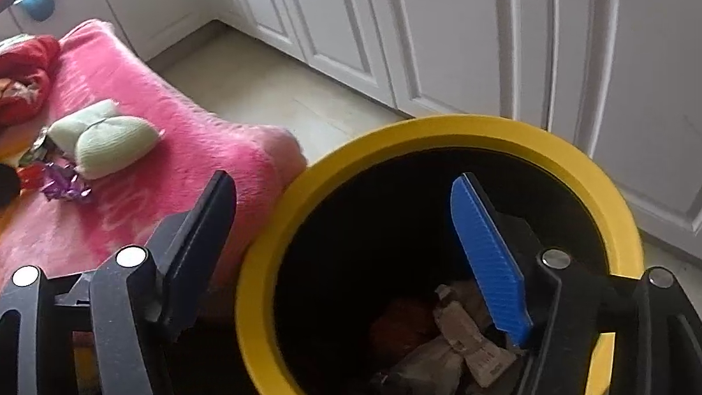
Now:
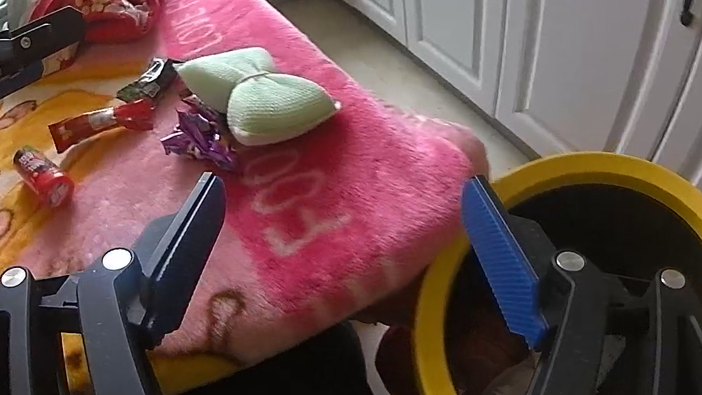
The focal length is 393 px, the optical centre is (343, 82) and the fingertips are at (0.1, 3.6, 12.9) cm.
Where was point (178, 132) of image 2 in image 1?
[51, 182]
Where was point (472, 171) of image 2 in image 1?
[271, 164]
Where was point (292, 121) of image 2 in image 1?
[117, 153]
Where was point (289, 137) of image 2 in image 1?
[123, 166]
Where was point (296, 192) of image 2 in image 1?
[131, 209]
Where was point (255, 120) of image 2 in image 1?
[87, 158]
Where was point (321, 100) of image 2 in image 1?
[142, 131]
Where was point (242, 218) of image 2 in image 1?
[94, 237]
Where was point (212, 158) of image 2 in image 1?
[76, 197]
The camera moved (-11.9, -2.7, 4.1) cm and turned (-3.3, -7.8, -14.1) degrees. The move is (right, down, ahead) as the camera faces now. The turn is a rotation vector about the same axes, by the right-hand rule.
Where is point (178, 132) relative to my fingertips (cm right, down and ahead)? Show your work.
Match in image 1: (51, 182)
Lens distortion: too large to triangulate
Depth ≈ 28.6 cm
Right of the camera ≈ -13.0 cm
Down from the camera ≈ 3.9 cm
Offset = (right, down, depth) − fingertips = (-13.0, 3.9, 28.6) − (0.1, 3.6, 12.9) = (-13.1, 0.3, 15.7) cm
Between the fingers? no
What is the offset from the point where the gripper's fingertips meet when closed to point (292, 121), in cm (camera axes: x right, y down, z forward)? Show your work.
Match in image 1: (117, 153)
Lens distortion: too large to triangulate
Depth ≈ 26.8 cm
Right of the camera = (x − centre x) × depth / focal length = (292 − 343) × 26.8 / 393 = -3.5 cm
Down from the camera = (y − centre y) × depth / focal length = (121 − 82) × 26.8 / 393 = 2.7 cm
Offset = (right, down, depth) − fingertips = (-3.5, 2.7, 26.8) − (0.1, 3.6, 12.9) = (-3.6, -0.9, 13.9) cm
Between the fingers? no
